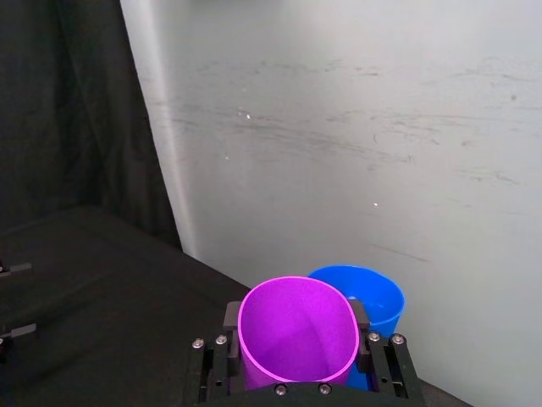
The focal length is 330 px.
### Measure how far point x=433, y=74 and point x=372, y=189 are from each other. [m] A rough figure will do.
0.22 m

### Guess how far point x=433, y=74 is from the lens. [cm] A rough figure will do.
50 cm

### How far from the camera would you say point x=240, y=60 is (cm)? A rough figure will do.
72 cm

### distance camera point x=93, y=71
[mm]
790 mm

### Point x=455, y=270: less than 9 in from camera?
no

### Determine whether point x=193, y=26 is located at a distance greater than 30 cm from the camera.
yes

